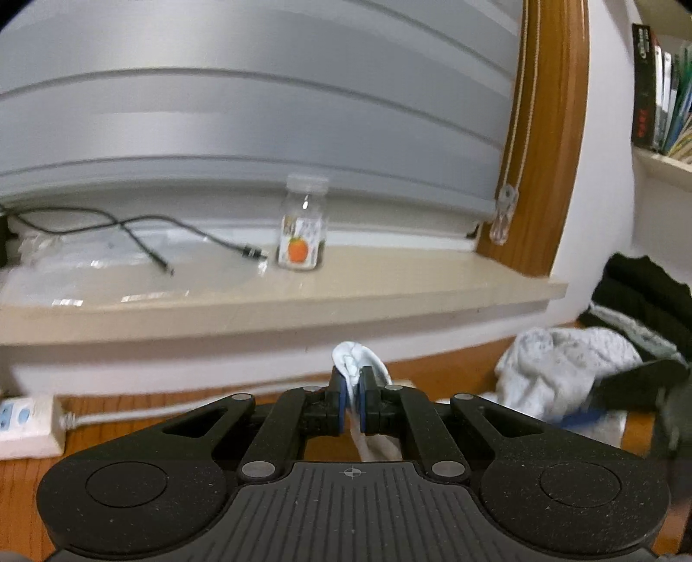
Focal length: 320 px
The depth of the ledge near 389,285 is 31.3 centimeters.
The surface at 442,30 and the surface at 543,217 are 30.2 centimeters apart.
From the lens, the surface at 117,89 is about 19.0 centimeters away.
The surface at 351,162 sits 33.3 centimeters from the camera.
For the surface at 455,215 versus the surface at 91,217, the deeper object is the surface at 455,215.
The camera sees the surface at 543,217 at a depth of 41.3 centimeters.
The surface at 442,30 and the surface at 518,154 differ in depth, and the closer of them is the surface at 442,30.
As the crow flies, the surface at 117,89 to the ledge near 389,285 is 33.1 centimeters.
